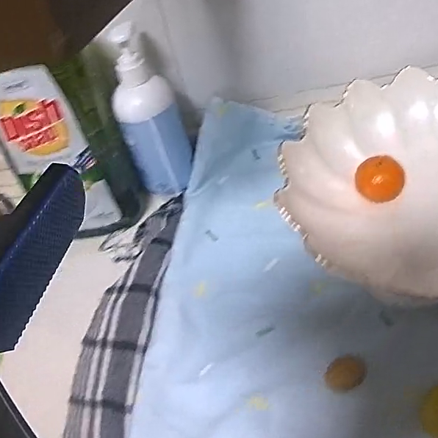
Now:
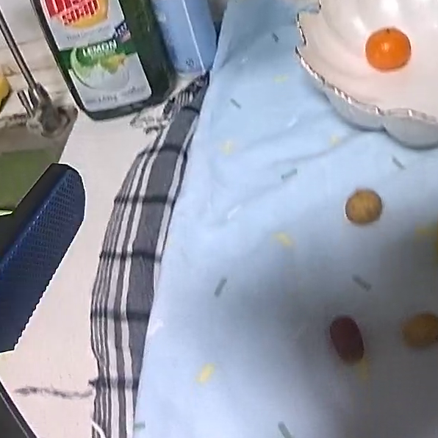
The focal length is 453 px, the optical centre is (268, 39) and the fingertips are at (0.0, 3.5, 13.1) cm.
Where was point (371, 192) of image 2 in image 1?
[353, 359]
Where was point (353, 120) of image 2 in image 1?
[338, 276]
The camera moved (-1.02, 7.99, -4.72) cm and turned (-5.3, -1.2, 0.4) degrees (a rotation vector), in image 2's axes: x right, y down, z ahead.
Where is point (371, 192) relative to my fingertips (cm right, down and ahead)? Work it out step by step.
In image 1: (353, 359)
Lens distortion: too large to triangulate
Depth ≈ 30.4 cm
Right of the camera ≈ 7.3 cm
Down from the camera ≈ 10.9 cm
From the fingertips = (right, down, depth) - fingertips = (7.3, 10.9, 30.4) - (0.0, 3.5, 13.1) = (7.3, 7.4, 17.3) cm
Is that point where the fingertips would close? no
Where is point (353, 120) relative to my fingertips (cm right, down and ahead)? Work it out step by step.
In image 1: (338, 276)
Lens distortion: too large to triangulate
Depth ≈ 36.4 cm
Right of the camera ≈ 6.9 cm
Down from the camera ≈ 6.7 cm
From the fingertips = (right, down, depth) - fingertips = (6.9, 6.7, 36.4) - (0.0, 3.5, 13.1) = (6.9, 3.2, 23.3) cm
Is that point where the fingertips would close? no
